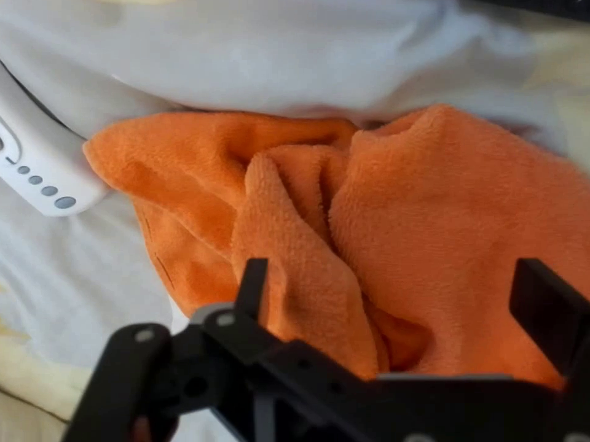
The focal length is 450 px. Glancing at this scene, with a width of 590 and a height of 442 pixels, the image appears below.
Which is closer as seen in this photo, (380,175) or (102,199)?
(380,175)

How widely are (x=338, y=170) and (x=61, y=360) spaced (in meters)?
0.362

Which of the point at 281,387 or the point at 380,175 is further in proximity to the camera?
the point at 380,175

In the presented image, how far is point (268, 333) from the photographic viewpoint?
0.351 feet

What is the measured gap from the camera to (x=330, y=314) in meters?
0.158

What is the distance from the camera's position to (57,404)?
486mm

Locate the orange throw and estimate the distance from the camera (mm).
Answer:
(456,202), 212 mm

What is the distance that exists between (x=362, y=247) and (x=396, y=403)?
0.419 feet

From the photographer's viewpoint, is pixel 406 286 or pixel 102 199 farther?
pixel 102 199

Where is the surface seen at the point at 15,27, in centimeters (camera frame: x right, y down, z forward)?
(-14.0, -9.7, 22.7)

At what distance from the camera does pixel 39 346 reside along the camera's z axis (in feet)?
1.376

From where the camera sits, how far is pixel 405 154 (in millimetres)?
200

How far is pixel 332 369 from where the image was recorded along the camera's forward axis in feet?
0.291

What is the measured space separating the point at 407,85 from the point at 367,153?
4.6 cm

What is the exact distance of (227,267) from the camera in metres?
0.325

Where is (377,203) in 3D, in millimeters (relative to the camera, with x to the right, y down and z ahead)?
(37, -8, 201)

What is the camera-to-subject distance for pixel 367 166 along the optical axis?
19.8 centimetres

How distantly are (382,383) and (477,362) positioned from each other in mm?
155
